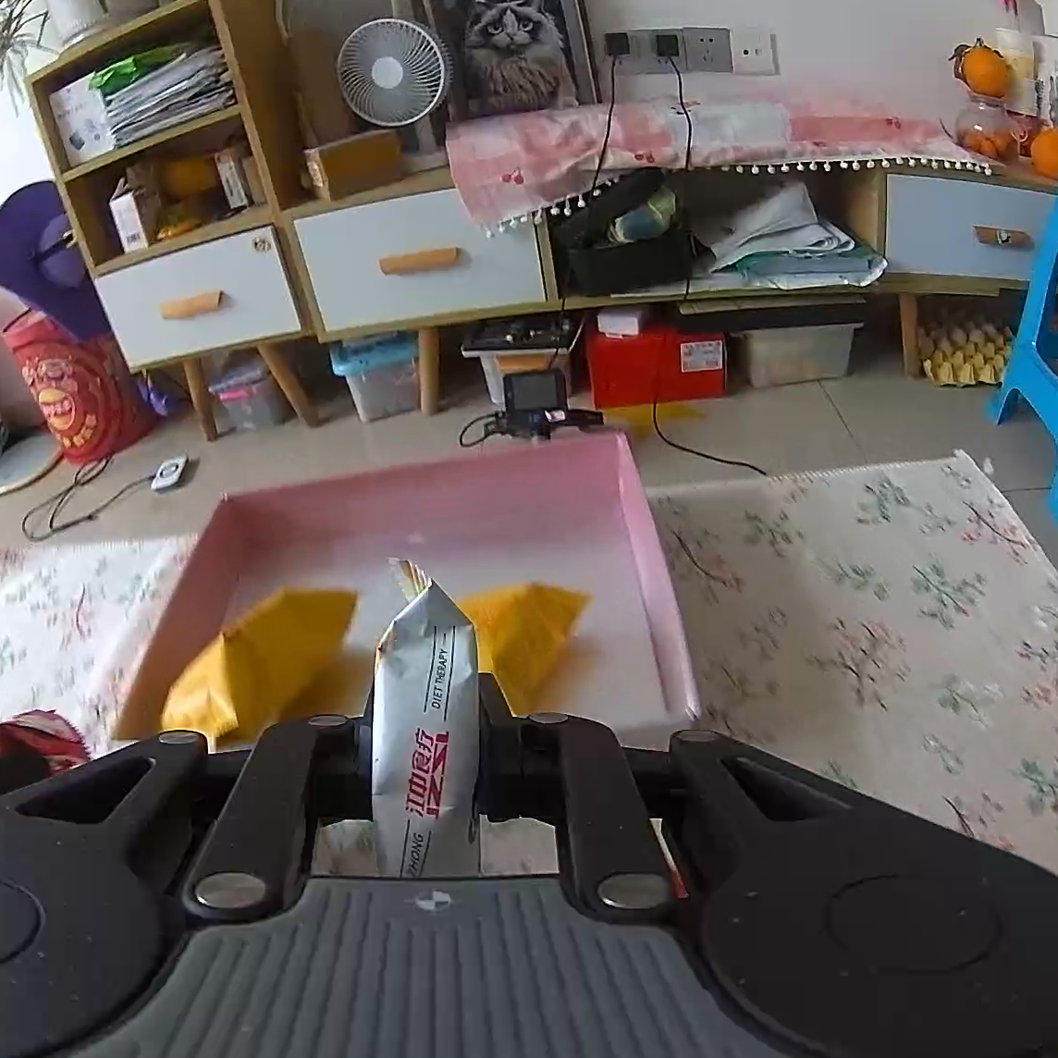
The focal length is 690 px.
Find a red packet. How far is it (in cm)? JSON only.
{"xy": [28, 737], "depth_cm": 19.6}
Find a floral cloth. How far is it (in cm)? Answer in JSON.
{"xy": [897, 603], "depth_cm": 29.7}
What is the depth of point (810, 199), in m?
0.948
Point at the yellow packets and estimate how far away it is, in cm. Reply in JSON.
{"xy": [259, 663], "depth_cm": 28.7}
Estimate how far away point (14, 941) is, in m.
0.042
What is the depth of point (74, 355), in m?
1.241
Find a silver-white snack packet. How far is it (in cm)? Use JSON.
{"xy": [425, 705], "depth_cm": 9.6}
